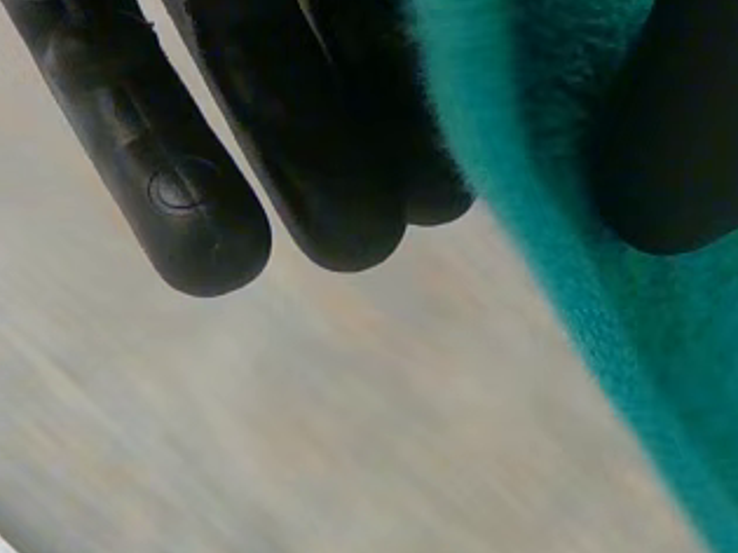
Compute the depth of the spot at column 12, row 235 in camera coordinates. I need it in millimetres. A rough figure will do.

653mm

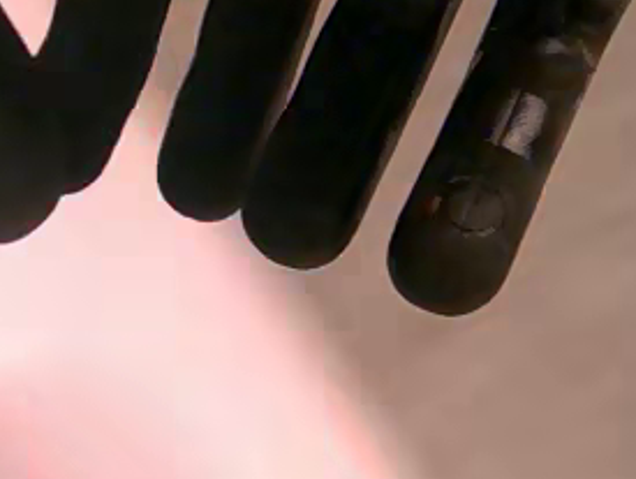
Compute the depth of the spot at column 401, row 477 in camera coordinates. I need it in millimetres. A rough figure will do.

580mm

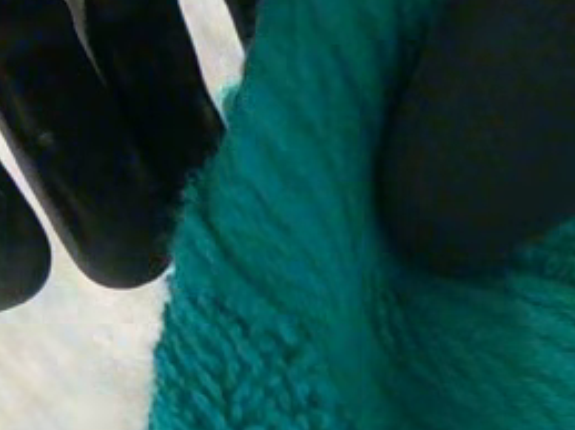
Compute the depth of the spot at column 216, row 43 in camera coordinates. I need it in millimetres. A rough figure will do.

735mm

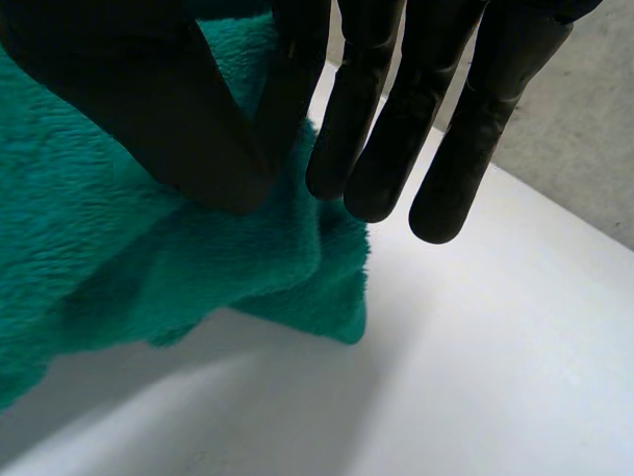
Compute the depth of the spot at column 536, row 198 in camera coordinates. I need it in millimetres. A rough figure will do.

535mm

